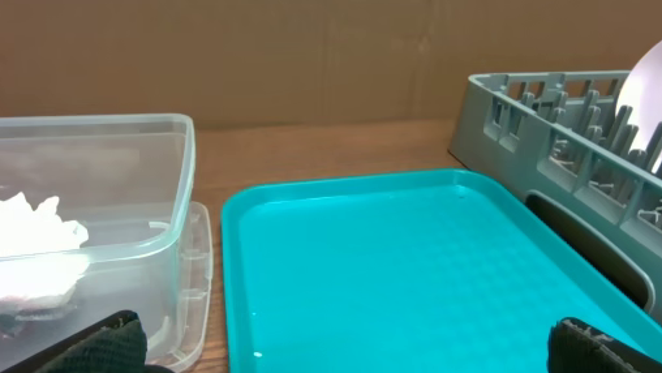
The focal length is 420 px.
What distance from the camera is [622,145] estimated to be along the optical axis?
0.504 meters

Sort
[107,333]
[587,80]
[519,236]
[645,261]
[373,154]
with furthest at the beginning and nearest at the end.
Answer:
[587,80], [373,154], [519,236], [645,261], [107,333]

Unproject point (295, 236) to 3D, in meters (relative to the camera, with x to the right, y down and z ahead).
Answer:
(-0.033, 0.047, 0.397)

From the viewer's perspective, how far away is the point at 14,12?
48.6 cm

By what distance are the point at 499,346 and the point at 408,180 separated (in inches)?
8.66

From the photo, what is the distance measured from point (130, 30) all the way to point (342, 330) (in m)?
0.439

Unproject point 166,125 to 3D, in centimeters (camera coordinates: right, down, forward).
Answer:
(-13.6, -5.0, 35.5)

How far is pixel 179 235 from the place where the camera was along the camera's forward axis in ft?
0.761

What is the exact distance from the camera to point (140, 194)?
389 mm

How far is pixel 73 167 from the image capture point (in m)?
0.360

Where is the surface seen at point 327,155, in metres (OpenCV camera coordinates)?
(-0.003, -0.039, 0.547)

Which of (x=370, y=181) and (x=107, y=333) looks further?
(x=370, y=181)

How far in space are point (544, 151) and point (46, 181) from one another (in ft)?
1.498

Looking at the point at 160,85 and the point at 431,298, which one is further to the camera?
the point at 160,85

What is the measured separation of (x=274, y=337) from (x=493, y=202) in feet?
0.930

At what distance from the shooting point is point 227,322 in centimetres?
29.3

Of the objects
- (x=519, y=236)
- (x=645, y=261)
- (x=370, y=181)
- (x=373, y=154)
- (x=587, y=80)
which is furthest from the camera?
(x=587, y=80)

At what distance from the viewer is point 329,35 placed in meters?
0.571

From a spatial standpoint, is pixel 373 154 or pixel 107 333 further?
pixel 373 154

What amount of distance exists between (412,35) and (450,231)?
0.319 meters

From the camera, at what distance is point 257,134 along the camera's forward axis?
59.2cm

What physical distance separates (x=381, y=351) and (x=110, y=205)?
271 millimetres

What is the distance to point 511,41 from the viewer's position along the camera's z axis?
0.639 metres
